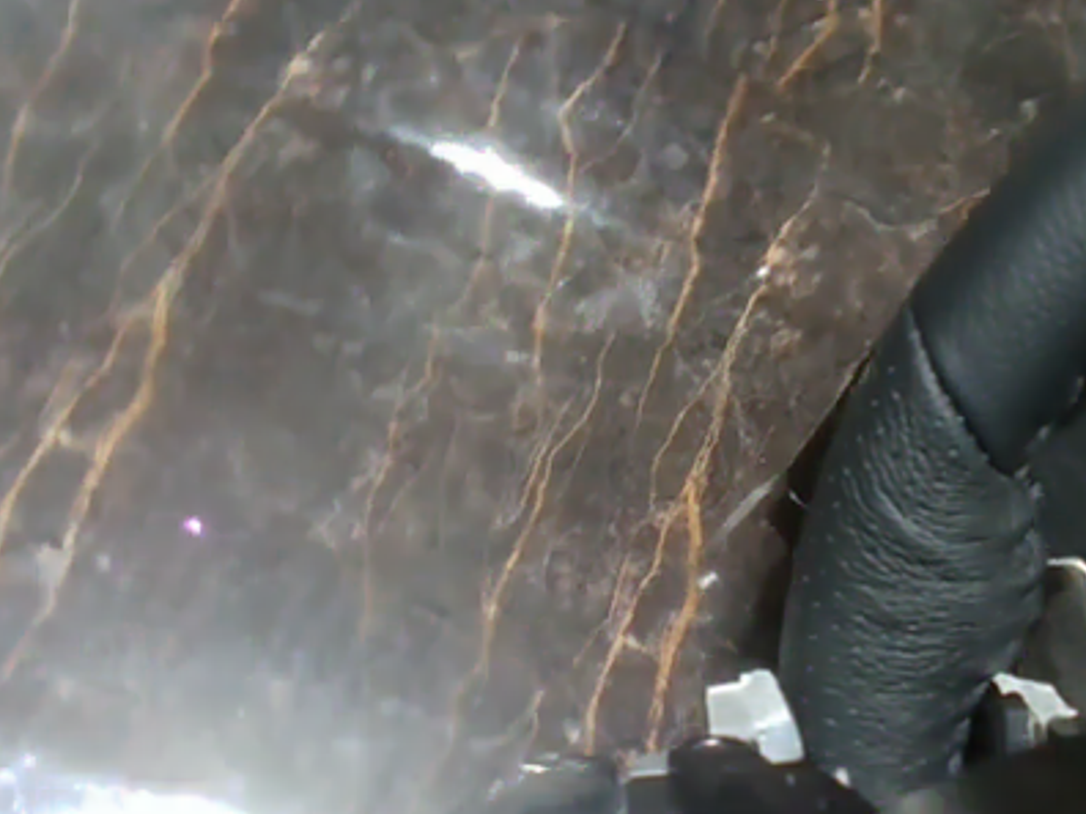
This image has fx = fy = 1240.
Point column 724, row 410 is zero centimetres above the table.
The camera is thirty centimetres above the table.
